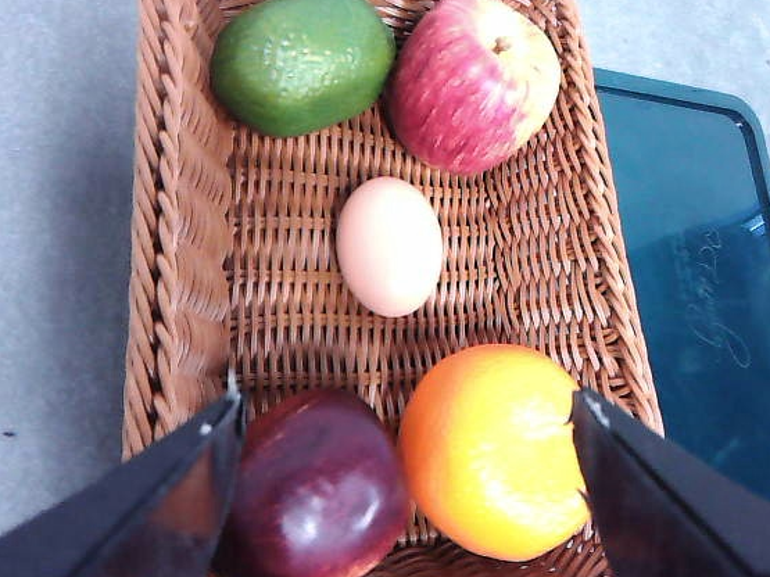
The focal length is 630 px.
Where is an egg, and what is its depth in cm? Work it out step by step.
Position in the image: (390, 247)
Endpoints: (381, 178), (398, 317)
Size in the image = sqrt((398 - 381)^2 + (317 - 178)^2) = 140 px
True size: about 5.9 cm
Distance from the camera = focal length * true size / size in the image = 630 * 5.9 / 140 = 26.6 cm
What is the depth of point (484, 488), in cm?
21.7
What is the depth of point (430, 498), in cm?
22.5
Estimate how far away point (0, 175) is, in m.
0.246
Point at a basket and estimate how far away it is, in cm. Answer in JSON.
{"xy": [182, 203], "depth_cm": 21.0}
